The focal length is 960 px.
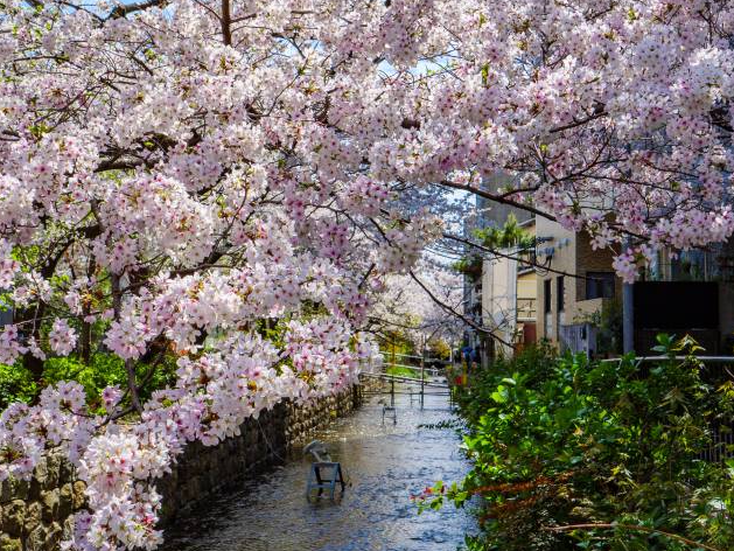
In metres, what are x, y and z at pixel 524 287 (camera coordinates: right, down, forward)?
(8.45, 0.67, 51.46)

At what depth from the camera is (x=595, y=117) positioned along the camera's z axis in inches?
247

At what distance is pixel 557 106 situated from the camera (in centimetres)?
592

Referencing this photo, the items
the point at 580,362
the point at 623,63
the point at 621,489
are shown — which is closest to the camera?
the point at 621,489

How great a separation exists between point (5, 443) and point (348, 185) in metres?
2.31

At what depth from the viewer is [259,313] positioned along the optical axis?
13.6 feet

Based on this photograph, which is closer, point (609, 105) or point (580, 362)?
point (609, 105)

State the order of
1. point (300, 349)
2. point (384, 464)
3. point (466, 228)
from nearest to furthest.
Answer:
point (300, 349)
point (384, 464)
point (466, 228)

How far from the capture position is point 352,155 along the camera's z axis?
5.40m

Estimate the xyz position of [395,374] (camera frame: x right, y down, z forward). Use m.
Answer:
(1.19, 4.19, 40.61)

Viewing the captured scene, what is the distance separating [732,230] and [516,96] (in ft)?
8.28

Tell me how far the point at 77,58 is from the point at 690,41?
516 centimetres

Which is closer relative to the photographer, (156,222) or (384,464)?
(156,222)

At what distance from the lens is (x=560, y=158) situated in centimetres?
695

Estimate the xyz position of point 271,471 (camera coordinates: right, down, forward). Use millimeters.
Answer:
(-1658, 3391, 16577)

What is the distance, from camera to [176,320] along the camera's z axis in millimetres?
3928

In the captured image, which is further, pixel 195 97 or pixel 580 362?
pixel 580 362

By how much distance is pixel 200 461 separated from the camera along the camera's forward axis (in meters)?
12.9

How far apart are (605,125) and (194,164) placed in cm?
400

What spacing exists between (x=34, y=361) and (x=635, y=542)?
9.82 metres

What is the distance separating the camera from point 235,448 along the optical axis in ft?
50.2

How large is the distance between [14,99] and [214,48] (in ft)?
4.23

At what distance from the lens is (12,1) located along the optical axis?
7728mm
